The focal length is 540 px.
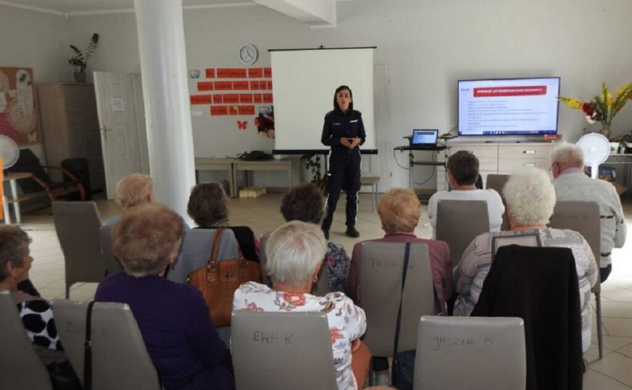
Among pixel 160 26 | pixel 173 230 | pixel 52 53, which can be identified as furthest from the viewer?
pixel 52 53

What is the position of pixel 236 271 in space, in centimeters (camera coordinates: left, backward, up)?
(36, -246, -34)

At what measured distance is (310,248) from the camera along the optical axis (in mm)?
1869

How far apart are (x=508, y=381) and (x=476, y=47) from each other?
6.68 m

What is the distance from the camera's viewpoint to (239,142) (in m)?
8.77

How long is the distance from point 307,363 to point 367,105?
614 centimetres

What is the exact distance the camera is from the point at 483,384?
166cm

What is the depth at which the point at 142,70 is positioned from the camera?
13.5 ft

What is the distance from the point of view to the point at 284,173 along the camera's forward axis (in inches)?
343

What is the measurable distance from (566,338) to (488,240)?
47 centimetres

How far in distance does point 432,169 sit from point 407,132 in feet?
2.20

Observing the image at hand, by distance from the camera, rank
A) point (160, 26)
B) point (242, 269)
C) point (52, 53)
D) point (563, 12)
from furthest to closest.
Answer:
point (52, 53), point (563, 12), point (160, 26), point (242, 269)

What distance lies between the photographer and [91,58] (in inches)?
358

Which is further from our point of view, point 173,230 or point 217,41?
point 217,41

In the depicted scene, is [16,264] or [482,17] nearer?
[16,264]

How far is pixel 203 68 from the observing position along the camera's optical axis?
8.62 meters

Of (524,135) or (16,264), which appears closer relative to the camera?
(16,264)

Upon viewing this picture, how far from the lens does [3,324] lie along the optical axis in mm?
1876

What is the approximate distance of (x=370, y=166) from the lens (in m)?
8.34

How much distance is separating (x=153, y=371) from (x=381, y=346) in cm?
108

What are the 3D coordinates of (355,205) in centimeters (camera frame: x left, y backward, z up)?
(-43, -589, -11)

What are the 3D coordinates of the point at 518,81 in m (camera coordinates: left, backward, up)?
(-2.72, -7.28, 1.53)

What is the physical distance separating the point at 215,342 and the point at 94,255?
7.08ft
